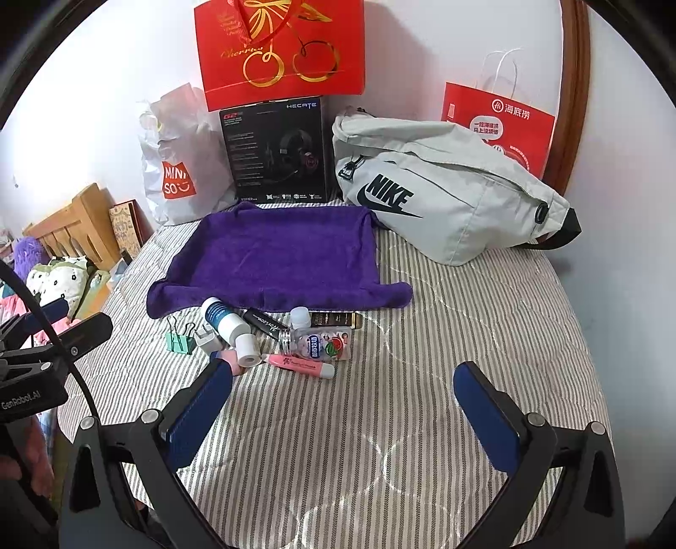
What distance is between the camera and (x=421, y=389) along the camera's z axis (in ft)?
0.874

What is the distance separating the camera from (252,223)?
1.546ft

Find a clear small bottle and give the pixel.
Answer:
(317, 342)

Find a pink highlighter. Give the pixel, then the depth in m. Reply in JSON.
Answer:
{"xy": [301, 364], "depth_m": 0.281}

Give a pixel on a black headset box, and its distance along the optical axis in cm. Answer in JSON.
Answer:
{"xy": [275, 152], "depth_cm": 45.8}

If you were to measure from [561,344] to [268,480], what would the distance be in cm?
42.7

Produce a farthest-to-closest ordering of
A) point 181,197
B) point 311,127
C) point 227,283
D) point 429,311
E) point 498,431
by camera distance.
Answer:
1. point 181,197
2. point 311,127
3. point 227,283
4. point 429,311
5. point 498,431

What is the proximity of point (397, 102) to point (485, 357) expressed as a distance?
50.5 cm

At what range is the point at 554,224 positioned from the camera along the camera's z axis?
0.303 meters

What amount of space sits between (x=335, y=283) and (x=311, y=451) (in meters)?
0.229

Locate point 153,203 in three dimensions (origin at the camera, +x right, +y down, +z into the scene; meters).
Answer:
(-0.461, -0.201, 0.481)

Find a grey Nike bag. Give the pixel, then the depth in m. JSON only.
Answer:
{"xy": [444, 194], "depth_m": 0.332}

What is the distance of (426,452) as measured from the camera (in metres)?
0.215

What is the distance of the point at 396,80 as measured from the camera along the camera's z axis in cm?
40.0

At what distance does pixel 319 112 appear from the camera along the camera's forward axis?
393 mm

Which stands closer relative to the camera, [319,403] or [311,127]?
[319,403]

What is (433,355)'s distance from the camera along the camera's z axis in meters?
0.294

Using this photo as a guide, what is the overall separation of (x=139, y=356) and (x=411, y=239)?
0.472 metres

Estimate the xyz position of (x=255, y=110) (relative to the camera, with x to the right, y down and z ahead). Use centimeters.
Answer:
(-16.7, -33.3, 38.9)

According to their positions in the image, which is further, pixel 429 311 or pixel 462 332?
pixel 429 311

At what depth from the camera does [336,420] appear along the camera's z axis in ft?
0.803
